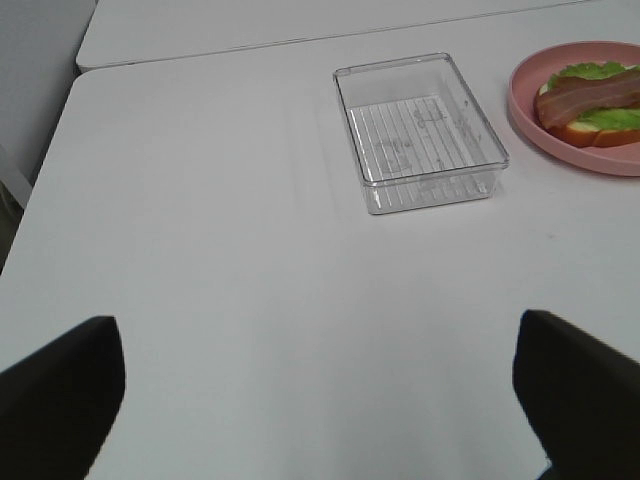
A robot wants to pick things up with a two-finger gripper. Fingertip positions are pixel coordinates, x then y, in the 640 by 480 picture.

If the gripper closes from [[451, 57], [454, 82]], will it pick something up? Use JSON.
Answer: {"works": false, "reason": "finger_hits_object"}

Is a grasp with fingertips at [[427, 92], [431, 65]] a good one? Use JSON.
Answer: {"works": true}

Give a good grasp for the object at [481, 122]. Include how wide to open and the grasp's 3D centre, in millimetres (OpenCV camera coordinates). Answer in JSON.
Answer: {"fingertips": [[443, 125], [486, 110]], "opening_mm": 52, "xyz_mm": [156, -107, 528]}

